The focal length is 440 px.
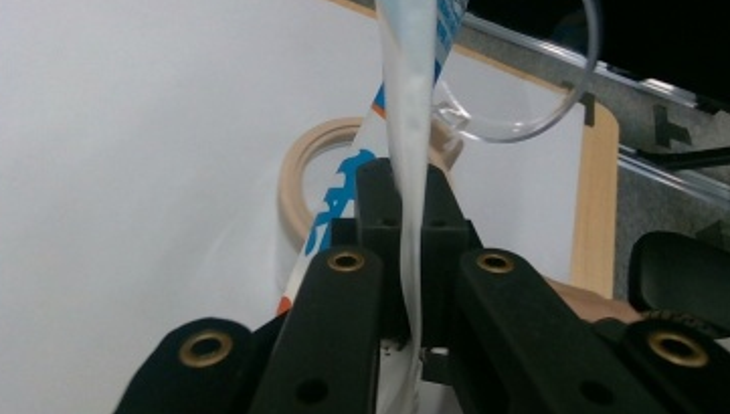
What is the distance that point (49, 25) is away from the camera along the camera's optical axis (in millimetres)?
325

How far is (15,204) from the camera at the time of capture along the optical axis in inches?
9.99

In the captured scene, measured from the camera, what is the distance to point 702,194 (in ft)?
4.182

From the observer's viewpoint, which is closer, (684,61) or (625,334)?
(625,334)

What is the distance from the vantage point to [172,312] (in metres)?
0.241

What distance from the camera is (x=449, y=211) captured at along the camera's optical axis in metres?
0.094

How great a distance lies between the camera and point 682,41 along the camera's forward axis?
109.9cm

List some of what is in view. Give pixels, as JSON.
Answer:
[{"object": "pouch", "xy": [407, 106]}]

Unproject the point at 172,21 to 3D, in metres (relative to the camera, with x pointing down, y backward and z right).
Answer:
(-0.150, -0.351, -0.154)

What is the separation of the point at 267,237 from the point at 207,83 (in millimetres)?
135

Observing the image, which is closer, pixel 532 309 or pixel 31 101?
pixel 532 309

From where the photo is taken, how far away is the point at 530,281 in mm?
72

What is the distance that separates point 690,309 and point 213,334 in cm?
40.4

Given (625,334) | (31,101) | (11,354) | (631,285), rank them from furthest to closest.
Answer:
(631,285) → (31,101) → (11,354) → (625,334)

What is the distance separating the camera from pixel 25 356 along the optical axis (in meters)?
0.217

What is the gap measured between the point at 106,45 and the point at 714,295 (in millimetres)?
516

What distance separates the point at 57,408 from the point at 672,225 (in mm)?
1399

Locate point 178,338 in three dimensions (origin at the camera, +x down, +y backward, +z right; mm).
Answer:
(19, -62, -26)
